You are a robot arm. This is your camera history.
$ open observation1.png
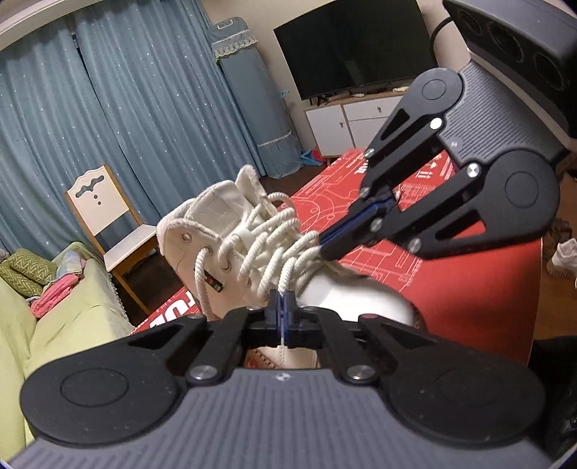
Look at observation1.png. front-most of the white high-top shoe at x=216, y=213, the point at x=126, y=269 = white high-top shoe at x=216, y=213
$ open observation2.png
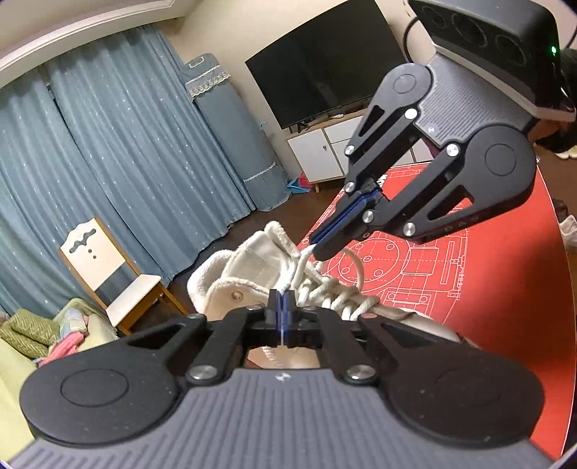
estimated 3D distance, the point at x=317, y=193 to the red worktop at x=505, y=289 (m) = 2.3
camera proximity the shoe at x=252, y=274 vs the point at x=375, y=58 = shoe at x=252, y=274
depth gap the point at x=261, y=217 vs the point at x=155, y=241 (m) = 0.5
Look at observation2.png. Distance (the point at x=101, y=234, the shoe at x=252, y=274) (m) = 1.8
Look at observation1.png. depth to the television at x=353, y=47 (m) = 1.6
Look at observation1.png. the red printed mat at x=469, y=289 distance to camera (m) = 0.2
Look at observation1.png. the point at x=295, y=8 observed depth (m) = 1.7
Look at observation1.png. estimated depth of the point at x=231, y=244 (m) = 0.2
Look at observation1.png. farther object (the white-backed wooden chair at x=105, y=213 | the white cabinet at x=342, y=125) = white cabinet
